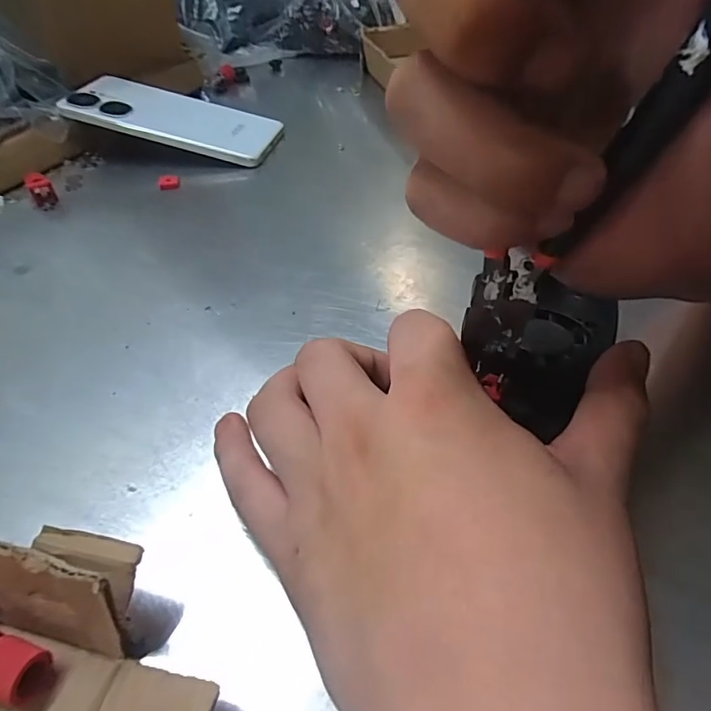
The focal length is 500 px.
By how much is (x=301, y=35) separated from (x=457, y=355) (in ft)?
1.890

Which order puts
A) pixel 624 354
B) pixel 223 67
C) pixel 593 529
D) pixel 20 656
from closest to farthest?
pixel 593 529
pixel 20 656
pixel 624 354
pixel 223 67

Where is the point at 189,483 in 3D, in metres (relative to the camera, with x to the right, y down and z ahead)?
(-0.163, 0.126, 0.488)

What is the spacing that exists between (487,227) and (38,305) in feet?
1.499

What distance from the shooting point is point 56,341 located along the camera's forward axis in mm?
461

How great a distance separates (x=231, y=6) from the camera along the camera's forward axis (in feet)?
1.909

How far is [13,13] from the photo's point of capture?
1.326ft

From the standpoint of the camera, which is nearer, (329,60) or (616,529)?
(616,529)

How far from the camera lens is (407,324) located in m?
0.176

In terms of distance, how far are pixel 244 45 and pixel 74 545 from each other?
23.63 inches

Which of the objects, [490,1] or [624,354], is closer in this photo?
[490,1]

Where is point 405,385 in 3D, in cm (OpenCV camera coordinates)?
(1.5, 0.9, 14.5)

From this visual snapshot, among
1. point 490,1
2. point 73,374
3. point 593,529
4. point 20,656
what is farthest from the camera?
point 73,374

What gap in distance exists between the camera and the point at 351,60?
0.583 meters

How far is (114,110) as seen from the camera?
386mm

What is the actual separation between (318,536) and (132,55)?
1.673 feet

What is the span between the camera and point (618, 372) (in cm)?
15.7

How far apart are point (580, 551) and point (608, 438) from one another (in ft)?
0.157

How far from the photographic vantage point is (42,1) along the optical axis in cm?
40.8

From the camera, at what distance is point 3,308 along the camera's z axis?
0.429 metres

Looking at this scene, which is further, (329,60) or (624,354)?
(329,60)

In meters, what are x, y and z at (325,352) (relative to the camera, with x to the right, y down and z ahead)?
(-0.011, -0.001, 0.175)

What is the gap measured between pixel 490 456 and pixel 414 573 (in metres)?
0.033
